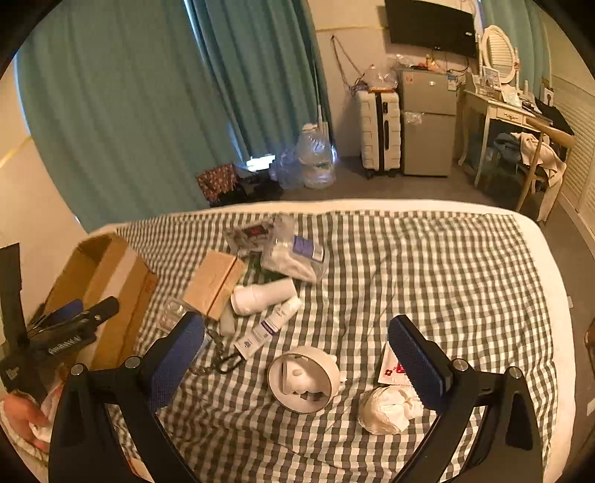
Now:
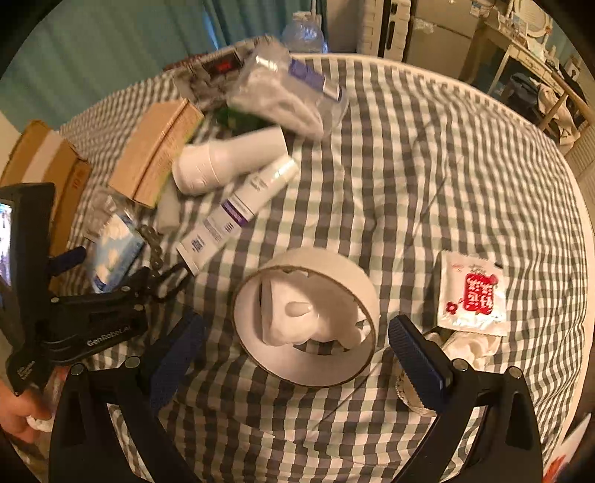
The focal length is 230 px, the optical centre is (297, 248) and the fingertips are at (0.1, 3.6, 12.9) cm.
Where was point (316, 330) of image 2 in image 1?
[309, 384]
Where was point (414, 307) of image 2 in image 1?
[369, 374]
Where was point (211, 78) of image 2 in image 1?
[248, 237]
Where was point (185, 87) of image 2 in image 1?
[231, 240]
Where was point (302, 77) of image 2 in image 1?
[300, 252]
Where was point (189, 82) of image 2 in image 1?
[233, 238]
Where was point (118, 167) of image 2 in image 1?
[187, 287]
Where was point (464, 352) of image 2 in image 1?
[395, 396]
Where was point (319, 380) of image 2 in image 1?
[312, 411]
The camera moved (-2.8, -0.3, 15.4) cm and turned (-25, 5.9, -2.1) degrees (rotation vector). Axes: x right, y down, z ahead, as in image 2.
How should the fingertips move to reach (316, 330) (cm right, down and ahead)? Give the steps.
In image 1: (309, 384)
Lens distortion: too large to triangulate
Depth ≈ 13.2 cm
Right of the camera ≈ 1.2 cm
Down from the camera ≈ 4.9 cm
Offset = (right, down, depth) - fingertips = (1.2, 4.9, 13.2) - (0.1, 3.6, 12.9) = (1.1, 1.3, 0.3) cm
Between the fingers? maybe
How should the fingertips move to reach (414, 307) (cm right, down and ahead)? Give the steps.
In image 1: (369, 374)
Lens distortion: noticeable, but triangulation still works here
With the camera's turn undone = (369, 374) rotated by (25, -5.9, 2.1) degrees = (334, 263)
Parallax in x = 334 - 414 = -80 px
Pixels from centre = 334 - 297 = 37 px
Depth = (focal length × move right - pixels from centre × move ahead) / parallax = (230 × (-2.8) - 37 × 15.4) / (-80) = (-644 - 569.8) / (-80) = -1213.8 / (-80) = 15.2 cm
Right of the camera ≈ 8.8 cm
Down from the camera ≈ 4.3 cm
Offset = (right, down, depth) - fingertips = (8.8, 4.3, 15.2) - (0.1, 3.6, 12.9) = (8.7, 0.7, 2.3) cm
Between the fingers? no
